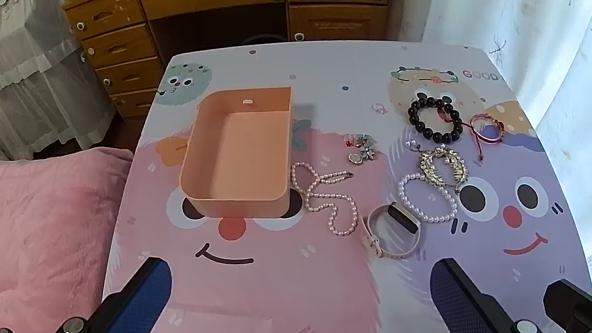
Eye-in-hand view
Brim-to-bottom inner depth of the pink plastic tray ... 4 cm
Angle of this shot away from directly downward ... 35 deg
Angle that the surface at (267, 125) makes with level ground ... 2 deg
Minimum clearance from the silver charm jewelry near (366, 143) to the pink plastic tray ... 7 cm
